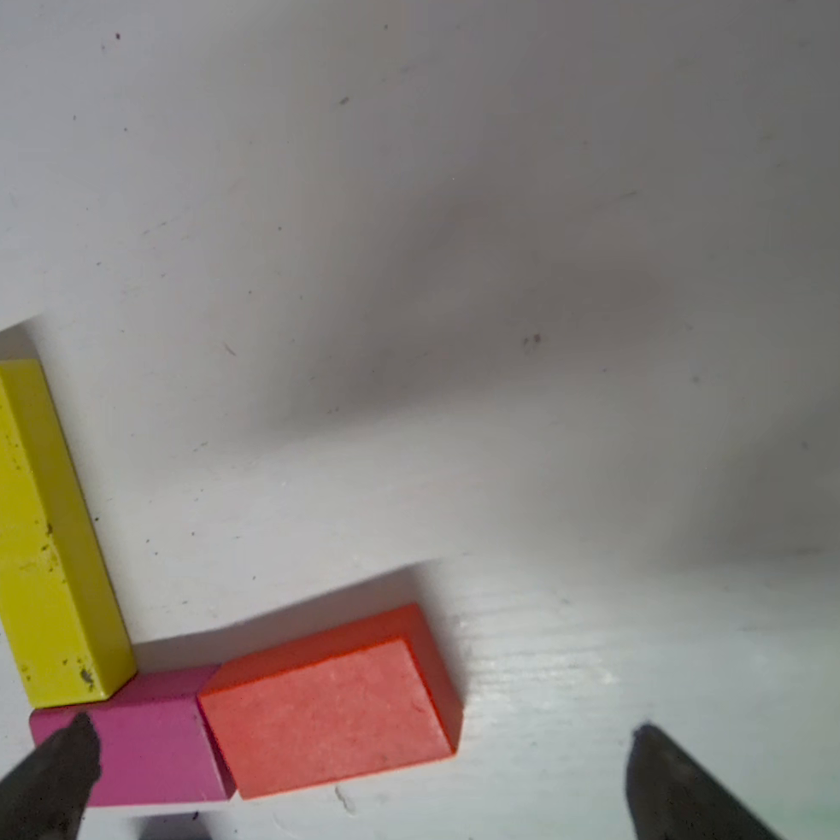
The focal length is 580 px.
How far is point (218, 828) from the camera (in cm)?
16.9
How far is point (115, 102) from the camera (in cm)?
13.8
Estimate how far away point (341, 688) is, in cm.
13.2
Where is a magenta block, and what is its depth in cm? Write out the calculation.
Location: (161, 756)
Opposite edges: (122, 688), (138, 804)
Apparent size = sqrt((138 - 122)^2 + (804 - 688)^2) = 117 px
Real size: about 3.0 cm
Depth = focal length * real size / apparent size = 580 * 3.0 / 117 = 14.9 cm
